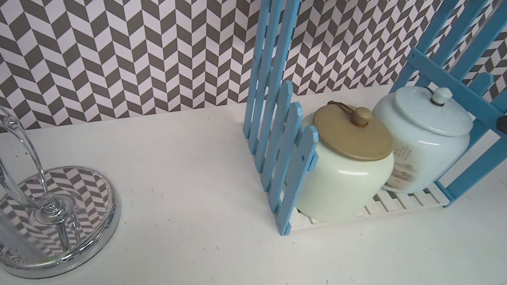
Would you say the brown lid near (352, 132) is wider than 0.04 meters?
Yep
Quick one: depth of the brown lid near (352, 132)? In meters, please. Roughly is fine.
About 0.31 meters
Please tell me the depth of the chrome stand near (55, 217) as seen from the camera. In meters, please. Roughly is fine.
About 0.32 meters
